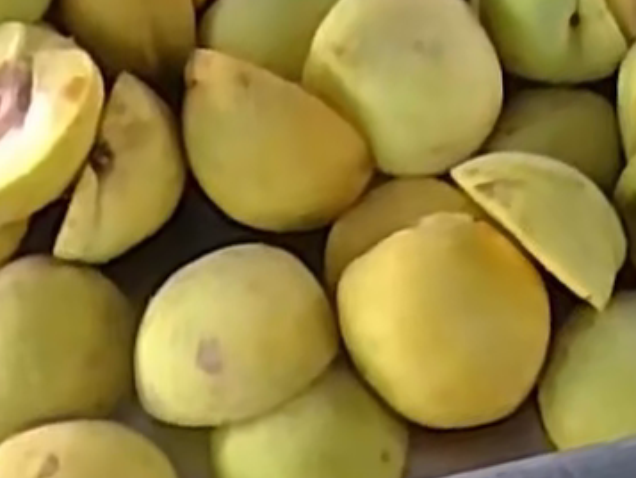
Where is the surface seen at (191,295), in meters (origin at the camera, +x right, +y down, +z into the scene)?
(-0.035, 0.016, 0.371)

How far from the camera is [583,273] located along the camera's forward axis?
35.5 centimetres

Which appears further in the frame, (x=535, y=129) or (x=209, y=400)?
(x=535, y=129)

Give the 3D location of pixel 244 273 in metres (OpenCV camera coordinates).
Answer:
(-0.020, 0.010, 0.371)

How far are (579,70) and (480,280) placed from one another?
0.302 ft

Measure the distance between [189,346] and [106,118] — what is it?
0.232 feet

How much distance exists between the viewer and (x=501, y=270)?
35.9 centimetres

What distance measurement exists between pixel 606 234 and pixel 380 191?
7.4 cm

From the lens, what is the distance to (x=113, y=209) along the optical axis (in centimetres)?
38.3

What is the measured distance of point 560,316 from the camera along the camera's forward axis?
1.234 ft

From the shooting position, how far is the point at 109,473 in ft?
1.187

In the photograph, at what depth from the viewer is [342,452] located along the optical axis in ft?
1.181

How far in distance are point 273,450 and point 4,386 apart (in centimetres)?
7.8

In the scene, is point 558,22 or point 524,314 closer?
point 524,314

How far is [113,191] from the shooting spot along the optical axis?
0.383 metres

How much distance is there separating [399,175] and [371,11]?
0.051 meters

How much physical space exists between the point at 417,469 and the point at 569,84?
0.133 meters

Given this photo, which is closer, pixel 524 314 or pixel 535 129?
pixel 524 314

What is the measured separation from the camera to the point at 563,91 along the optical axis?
413 mm

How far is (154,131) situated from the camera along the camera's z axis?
15.20 inches

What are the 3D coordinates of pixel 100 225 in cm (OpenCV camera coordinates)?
(-6.2, -0.4, 38.3)
